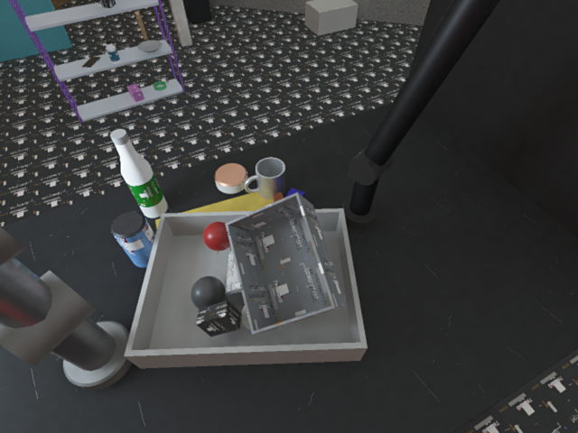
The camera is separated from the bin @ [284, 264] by six hundred thirty-four millimetres.
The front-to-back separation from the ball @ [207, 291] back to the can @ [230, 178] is two hundred thirty millimetres.
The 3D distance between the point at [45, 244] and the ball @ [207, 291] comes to four hundred forty-four millimetres.
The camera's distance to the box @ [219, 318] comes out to five hundred eighty-one millimetres.
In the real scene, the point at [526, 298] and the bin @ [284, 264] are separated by five hundred four millimetres, point to point.
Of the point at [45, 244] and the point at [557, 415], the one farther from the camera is the point at [557, 415].
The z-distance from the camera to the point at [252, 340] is six hundred thirty-five millimetres.
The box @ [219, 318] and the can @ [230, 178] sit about three hundred ninety-one millimetres from each other.
